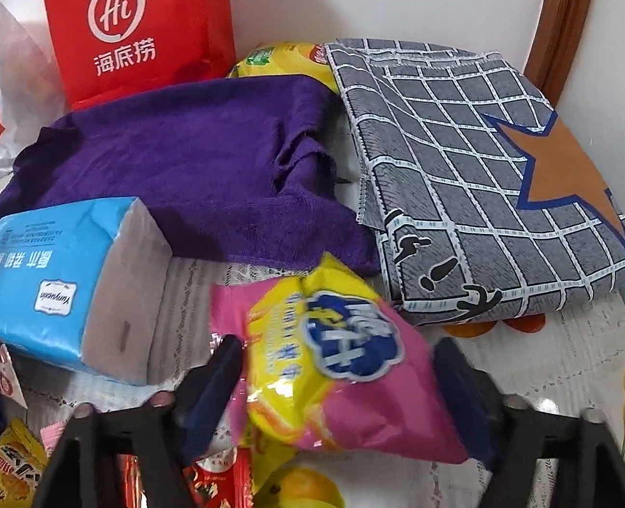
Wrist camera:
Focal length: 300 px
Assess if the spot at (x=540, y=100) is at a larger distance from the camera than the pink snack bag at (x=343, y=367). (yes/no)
yes
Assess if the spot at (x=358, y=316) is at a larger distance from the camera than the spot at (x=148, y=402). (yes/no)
yes
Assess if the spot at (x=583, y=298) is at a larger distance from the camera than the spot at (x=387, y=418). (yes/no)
yes
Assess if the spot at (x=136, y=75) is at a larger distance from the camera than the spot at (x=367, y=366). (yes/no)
yes
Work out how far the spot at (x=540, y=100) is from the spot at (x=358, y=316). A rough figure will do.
14 inches
